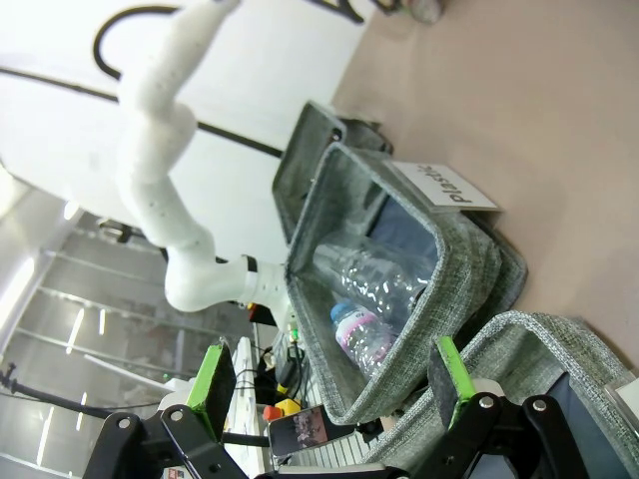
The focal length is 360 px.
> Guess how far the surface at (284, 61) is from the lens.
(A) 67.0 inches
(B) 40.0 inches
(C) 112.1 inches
B
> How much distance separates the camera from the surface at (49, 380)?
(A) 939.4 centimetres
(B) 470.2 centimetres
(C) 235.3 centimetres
C
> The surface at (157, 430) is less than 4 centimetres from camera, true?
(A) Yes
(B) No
B
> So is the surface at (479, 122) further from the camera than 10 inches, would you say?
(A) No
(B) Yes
B
